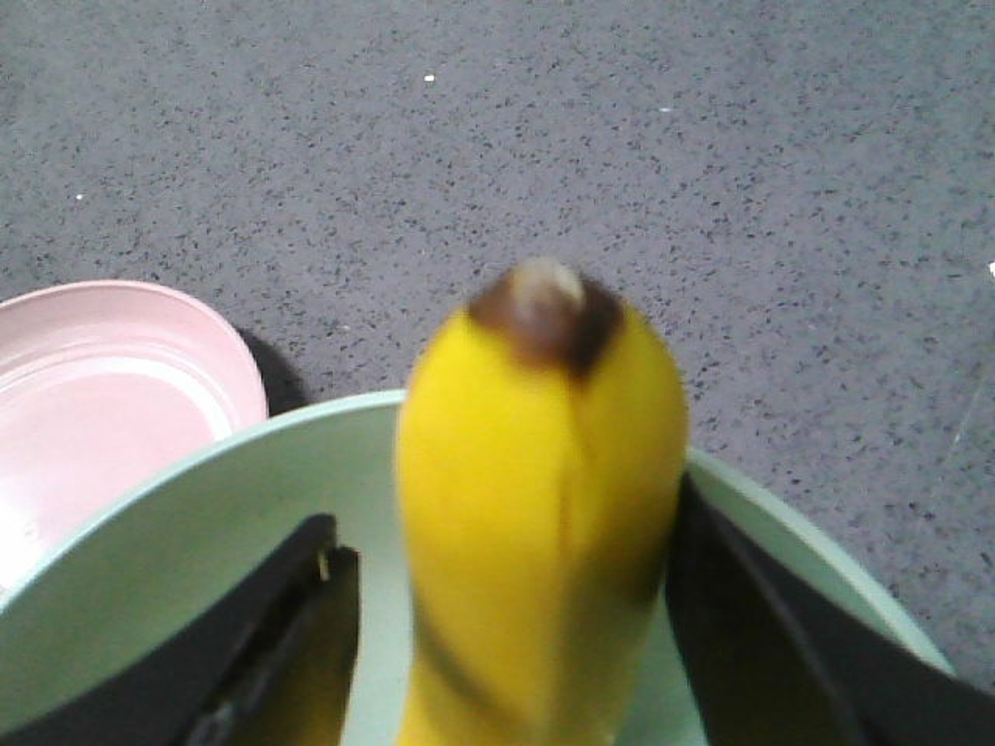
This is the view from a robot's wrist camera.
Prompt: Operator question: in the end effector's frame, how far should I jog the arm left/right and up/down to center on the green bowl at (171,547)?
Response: 74 mm to the left, 29 mm down

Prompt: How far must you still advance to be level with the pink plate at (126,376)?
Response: 189 mm

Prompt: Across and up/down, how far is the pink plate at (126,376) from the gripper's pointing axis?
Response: 152 mm to the left, 46 mm down

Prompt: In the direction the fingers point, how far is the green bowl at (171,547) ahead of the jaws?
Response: 46 mm

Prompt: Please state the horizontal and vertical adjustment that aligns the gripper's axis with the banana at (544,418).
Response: 3 mm to the right, 34 mm up

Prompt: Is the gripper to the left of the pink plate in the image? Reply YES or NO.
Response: NO

